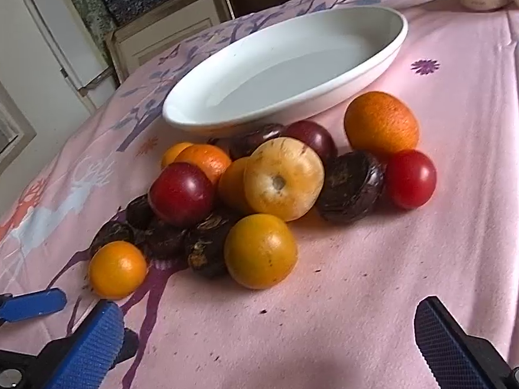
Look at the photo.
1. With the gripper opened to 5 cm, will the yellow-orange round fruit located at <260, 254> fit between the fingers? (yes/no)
yes
